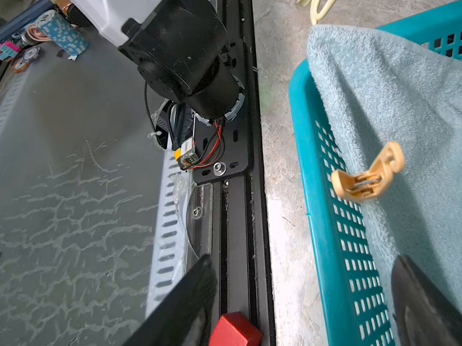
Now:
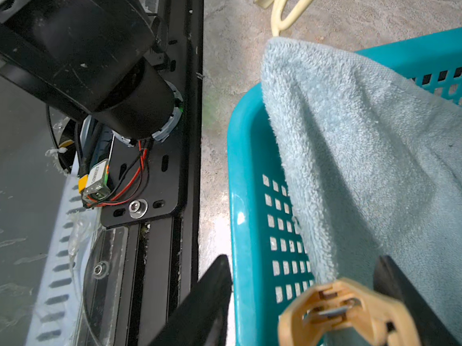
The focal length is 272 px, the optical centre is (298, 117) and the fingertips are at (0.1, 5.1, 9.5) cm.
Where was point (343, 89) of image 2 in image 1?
[366, 54]
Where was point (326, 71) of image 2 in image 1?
[352, 43]
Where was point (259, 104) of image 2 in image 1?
[307, 72]
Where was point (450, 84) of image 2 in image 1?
[458, 46]
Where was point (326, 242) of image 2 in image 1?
[358, 151]
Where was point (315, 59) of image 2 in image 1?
[343, 35]
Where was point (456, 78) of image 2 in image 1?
out of view
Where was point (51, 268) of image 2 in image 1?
[162, 214]
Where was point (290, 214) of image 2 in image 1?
[334, 142]
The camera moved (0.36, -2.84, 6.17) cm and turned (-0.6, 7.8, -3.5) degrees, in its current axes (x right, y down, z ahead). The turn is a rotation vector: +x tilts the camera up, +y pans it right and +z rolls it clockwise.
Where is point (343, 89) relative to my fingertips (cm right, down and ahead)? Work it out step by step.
Same point in image 1: (366, 54)
Lens distortion: small, but non-square pixels can throw off triangulation
Estimated depth ≈ 15.1 cm
Right of the camera = (x - centre x) * depth / focal length = (343 - 298) * 15.1 / 272 = 2.5 cm
Down from the camera = (y - centre y) * depth / focal length = (89 - 117) * 15.1 / 272 = -1.6 cm
From the fingertips = (right, down, depth) - fingertips = (2.5, -1.6, 15.1) - (0.1, 5.1, 9.5) = (2.4, -6.7, 5.6) cm
Between the fingers? no
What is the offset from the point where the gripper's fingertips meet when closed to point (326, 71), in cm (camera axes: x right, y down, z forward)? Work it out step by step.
Same point in image 1: (352, 43)
Lens distortion: small, but non-square pixels can throw off triangulation
Estimated depth ≈ 14.7 cm
Right of the camera ≈ 1.5 cm
Down from the camera ≈ -2.3 cm
From the fingertips = (right, down, depth) - fingertips = (1.5, -2.3, 14.7) - (0.1, 5.1, 9.5) = (1.4, -7.4, 5.2) cm
Between the fingers? no
